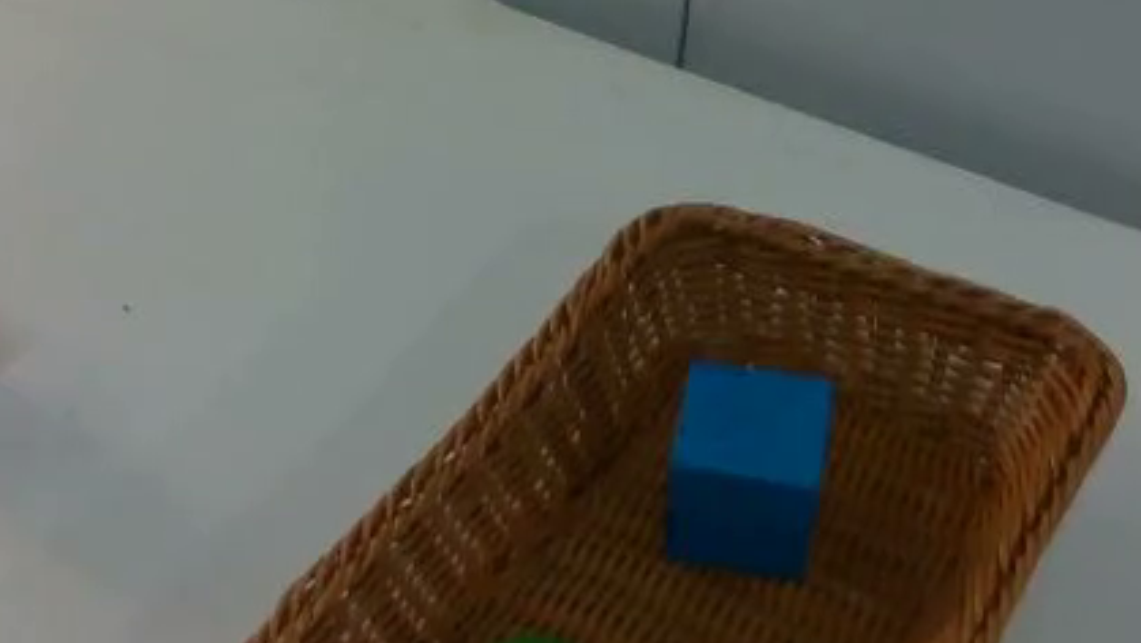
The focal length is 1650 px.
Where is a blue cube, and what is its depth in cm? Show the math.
Position in the image: (755, 423)
Edge pixels: (730, 567), (763, 371)
Apparent size = √((763 - 730)² + (567 - 371)²) = 199 px
Physical size ≈ 6.8 cm
Distance = focal length × physical size / apparent size = 1650 × 6.8 / 199 = 56.4 cm
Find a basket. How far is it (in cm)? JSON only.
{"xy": [978, 401], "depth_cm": 61.6}
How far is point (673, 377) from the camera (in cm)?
64.1
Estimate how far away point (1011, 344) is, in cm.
60.3
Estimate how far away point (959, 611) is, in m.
0.515
